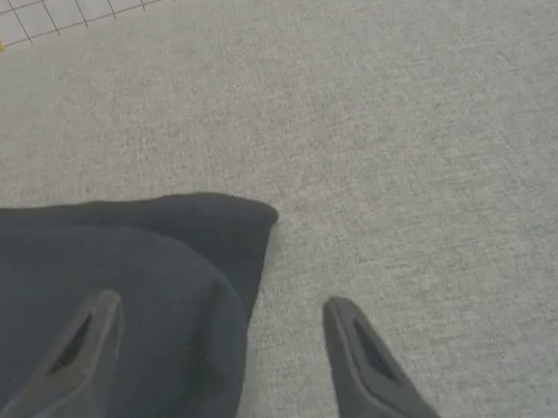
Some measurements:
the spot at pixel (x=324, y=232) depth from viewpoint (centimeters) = 19.6
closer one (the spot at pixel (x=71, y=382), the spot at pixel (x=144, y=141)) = spot at pixel (x=71, y=382)
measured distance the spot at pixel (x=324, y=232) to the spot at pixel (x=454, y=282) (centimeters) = 4.7
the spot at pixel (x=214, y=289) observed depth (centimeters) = 15.9
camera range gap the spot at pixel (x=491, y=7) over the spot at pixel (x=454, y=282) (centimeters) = 10.2
